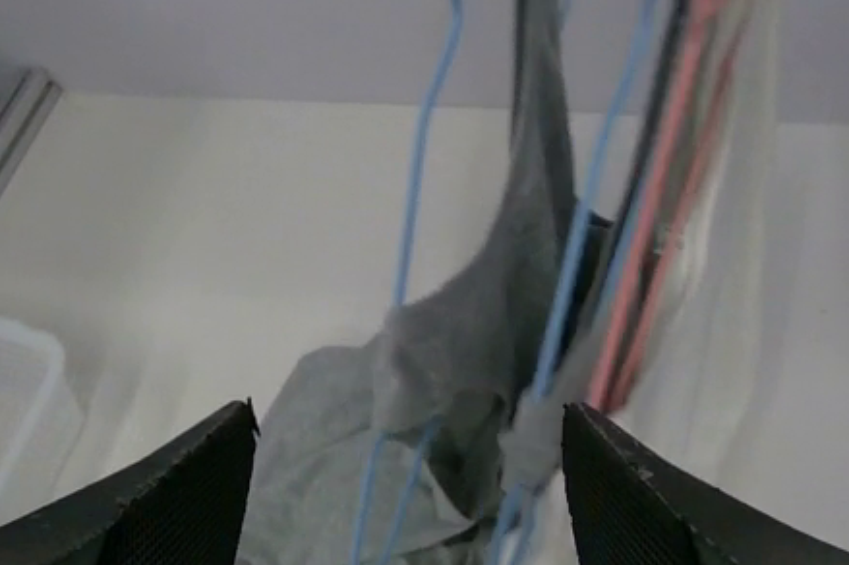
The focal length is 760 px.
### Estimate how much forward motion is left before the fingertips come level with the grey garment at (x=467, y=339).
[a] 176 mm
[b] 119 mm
[b] 119 mm

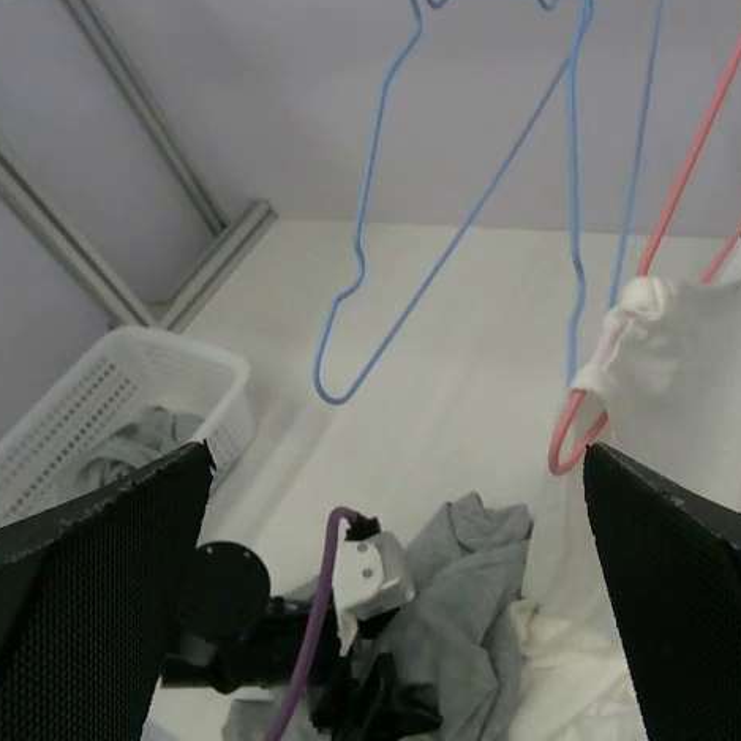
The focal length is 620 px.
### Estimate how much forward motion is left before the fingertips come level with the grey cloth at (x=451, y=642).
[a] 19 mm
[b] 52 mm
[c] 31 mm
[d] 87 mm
[b] 52 mm

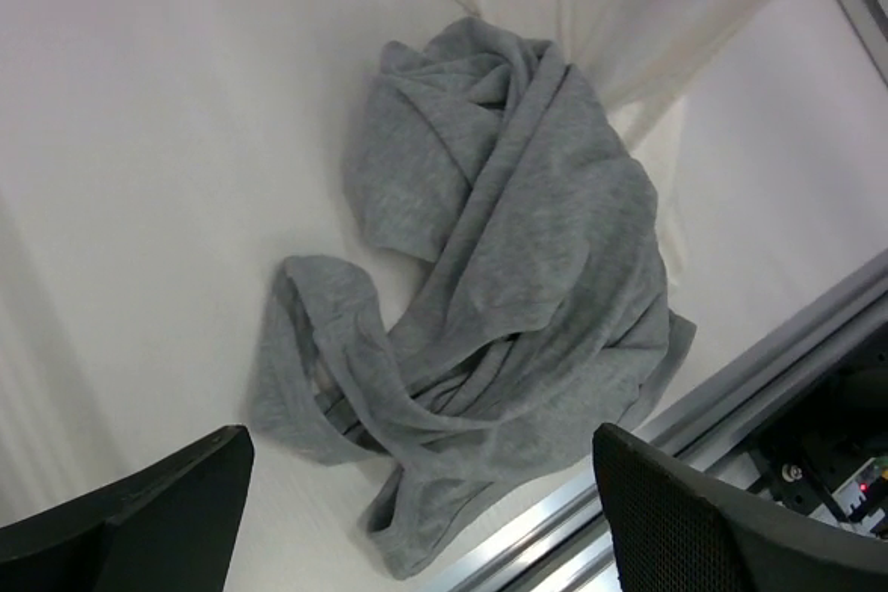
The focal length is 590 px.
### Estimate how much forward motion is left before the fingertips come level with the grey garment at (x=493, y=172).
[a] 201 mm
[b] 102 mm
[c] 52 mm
[a] 201 mm

